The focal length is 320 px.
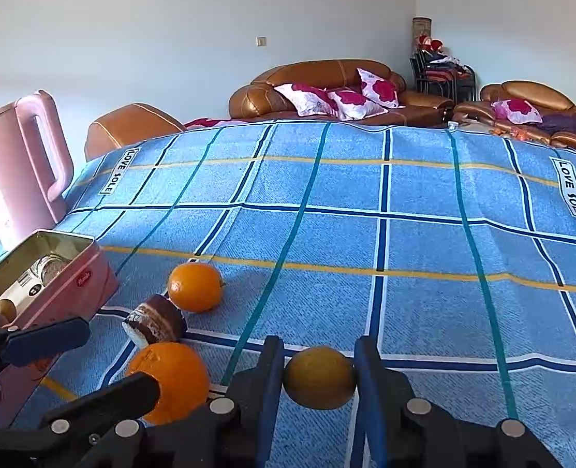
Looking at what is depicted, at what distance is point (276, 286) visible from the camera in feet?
0.753

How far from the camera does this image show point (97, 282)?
9.01 inches

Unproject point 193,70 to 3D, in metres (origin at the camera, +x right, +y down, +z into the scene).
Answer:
(-0.771, -1.305, 2.219)

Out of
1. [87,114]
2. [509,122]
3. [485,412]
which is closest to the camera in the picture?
[485,412]

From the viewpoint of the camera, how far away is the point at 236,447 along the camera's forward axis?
0.212ft

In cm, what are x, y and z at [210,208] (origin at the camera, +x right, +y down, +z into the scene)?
(-8.4, -2.8, 33.7)

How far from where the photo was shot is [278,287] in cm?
22.8

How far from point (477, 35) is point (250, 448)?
445.9 cm

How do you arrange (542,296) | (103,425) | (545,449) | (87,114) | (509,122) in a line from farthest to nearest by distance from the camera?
(509,122) → (87,114) → (542,296) → (103,425) → (545,449)

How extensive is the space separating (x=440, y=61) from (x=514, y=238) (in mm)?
3803

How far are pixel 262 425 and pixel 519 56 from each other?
4289 mm

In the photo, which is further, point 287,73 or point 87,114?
point 287,73

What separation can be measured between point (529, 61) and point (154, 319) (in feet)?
13.961

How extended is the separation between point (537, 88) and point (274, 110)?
2872mm

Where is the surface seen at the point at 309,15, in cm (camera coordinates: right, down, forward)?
(15.7, -216.4, 258.9)

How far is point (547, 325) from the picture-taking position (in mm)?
154

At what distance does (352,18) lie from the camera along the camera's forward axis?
287.2 cm

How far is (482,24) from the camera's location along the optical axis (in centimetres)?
274.0

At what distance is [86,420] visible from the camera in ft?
0.261

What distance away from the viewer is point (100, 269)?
0.761ft

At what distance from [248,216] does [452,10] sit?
14.620 ft

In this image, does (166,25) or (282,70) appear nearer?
(166,25)

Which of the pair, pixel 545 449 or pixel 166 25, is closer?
pixel 545 449
